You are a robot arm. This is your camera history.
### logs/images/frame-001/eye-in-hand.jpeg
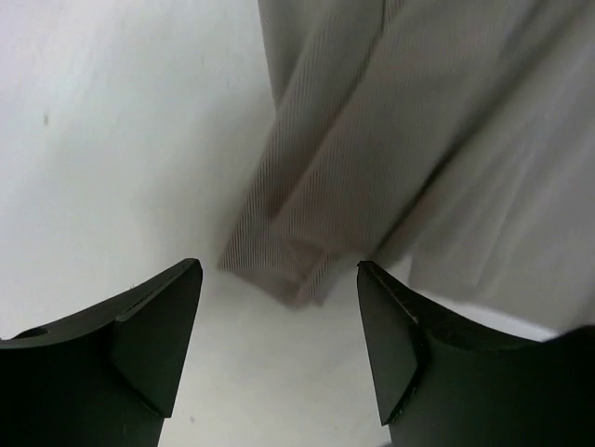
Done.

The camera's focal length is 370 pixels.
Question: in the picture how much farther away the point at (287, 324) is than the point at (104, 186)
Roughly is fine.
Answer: 2 inches

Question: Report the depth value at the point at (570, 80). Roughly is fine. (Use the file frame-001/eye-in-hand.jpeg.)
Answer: 5 inches

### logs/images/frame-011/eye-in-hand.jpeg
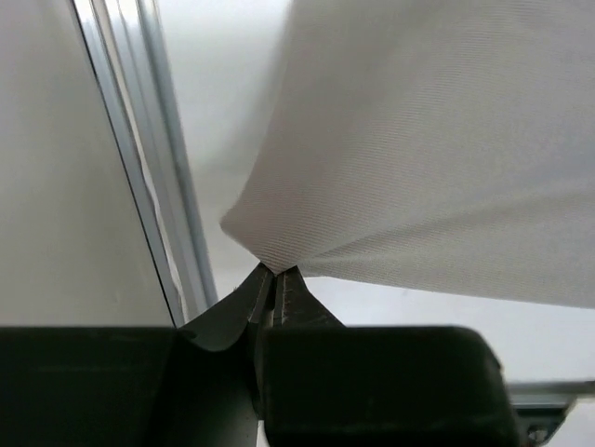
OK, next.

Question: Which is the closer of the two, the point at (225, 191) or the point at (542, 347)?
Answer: the point at (225, 191)

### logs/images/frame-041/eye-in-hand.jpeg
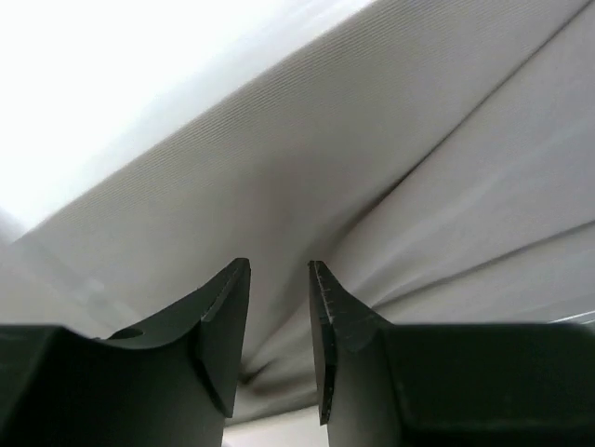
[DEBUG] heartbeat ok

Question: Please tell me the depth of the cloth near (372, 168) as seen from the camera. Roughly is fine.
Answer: 6 inches

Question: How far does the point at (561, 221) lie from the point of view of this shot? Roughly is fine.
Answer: 7 inches

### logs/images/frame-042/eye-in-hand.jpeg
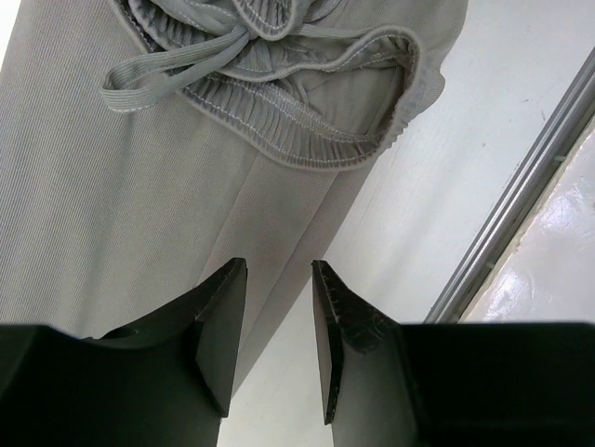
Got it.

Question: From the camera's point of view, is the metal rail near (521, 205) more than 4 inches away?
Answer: yes

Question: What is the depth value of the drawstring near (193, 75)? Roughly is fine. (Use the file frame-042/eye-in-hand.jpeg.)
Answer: 6 inches

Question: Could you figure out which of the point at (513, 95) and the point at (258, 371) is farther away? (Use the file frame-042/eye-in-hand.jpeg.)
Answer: the point at (258, 371)

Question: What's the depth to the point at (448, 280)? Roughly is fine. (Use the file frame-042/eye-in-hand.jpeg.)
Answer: 11 inches

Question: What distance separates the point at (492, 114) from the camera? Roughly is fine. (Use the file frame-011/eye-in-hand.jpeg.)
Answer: 7 inches

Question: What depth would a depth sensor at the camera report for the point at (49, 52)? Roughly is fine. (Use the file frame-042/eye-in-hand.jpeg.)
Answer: 7 inches

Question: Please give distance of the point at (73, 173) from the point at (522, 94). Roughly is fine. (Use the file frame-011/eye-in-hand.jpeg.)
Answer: 10 inches

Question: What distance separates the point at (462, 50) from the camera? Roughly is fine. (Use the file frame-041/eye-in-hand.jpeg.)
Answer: 5 inches

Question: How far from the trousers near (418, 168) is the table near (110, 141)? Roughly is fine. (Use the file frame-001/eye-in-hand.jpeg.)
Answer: 5 inches

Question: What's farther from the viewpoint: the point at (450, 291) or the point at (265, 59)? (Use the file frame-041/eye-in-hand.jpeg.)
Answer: the point at (450, 291)

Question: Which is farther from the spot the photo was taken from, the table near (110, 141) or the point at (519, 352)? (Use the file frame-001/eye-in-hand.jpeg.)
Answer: the table near (110, 141)

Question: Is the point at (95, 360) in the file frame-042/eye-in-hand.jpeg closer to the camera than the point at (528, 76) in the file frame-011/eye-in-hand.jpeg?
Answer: yes

